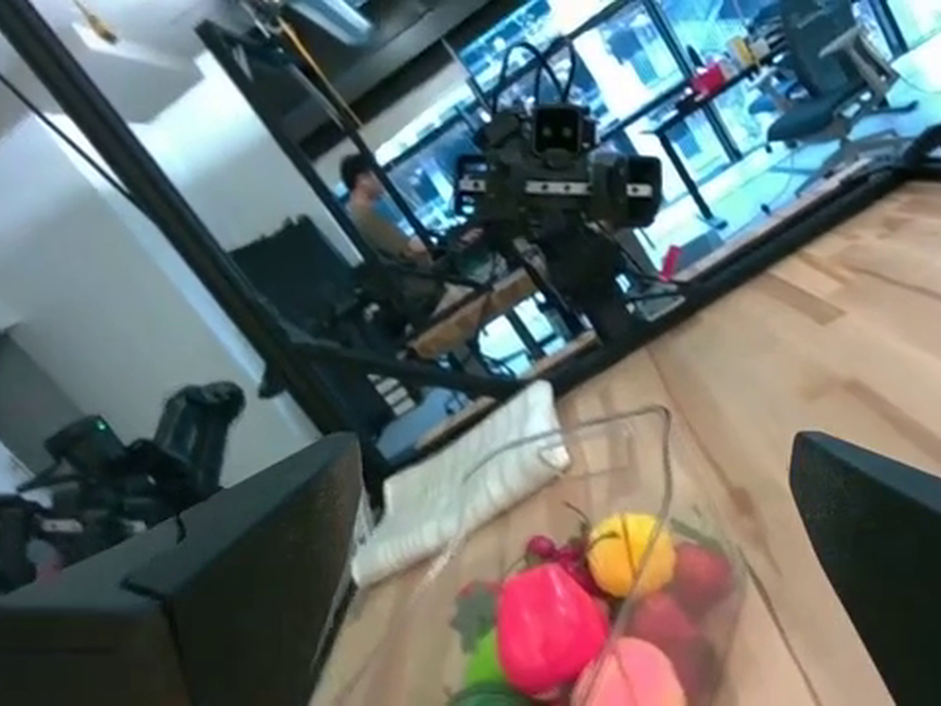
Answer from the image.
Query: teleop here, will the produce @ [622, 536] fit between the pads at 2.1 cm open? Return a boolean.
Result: False
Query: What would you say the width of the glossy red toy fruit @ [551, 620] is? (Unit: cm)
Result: 5.3
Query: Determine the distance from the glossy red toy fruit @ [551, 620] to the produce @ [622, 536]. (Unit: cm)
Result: 6.3
